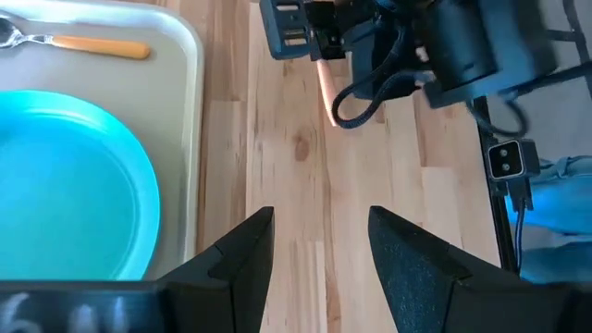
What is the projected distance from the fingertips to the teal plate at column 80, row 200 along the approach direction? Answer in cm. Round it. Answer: 17 cm
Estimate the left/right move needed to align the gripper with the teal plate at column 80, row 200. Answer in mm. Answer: Left: 230 mm
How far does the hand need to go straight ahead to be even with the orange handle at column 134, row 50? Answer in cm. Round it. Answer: 27 cm
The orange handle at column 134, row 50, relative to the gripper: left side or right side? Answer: Left
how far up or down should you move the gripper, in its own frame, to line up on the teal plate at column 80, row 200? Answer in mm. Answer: Down: 76 mm
